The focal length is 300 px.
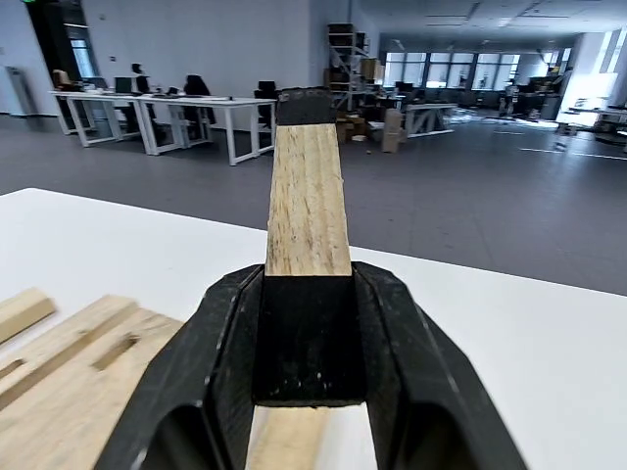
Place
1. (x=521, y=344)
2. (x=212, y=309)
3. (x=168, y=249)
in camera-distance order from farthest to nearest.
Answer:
(x=168, y=249)
(x=521, y=344)
(x=212, y=309)

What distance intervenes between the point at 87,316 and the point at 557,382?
451 mm

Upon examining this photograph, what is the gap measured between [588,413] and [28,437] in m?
0.417

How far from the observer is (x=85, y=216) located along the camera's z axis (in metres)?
0.554

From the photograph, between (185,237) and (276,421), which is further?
(185,237)

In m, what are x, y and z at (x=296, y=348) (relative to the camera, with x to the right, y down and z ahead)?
(-0.004, 0.028, 0.086)

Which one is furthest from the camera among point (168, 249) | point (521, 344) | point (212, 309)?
point (168, 249)

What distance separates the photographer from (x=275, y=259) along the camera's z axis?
0.325ft

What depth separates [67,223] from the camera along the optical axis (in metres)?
0.526

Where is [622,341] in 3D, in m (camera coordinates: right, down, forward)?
(0.336, 0.096, 0.315)

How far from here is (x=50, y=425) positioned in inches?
7.67

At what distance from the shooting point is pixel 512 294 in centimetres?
38.3

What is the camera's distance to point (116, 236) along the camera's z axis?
48.8 cm

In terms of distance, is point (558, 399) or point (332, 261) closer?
point (332, 261)

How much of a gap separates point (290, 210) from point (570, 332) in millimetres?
377

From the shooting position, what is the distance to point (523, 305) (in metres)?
0.364

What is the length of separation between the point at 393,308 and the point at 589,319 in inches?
16.41

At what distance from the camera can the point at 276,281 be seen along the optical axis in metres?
0.094

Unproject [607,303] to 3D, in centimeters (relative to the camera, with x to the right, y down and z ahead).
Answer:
(37.4, 6.4, 37.1)

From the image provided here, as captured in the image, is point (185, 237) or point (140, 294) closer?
point (140, 294)

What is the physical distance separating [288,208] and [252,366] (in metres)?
0.059

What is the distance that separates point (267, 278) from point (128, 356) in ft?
0.729

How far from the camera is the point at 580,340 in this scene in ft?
1.038
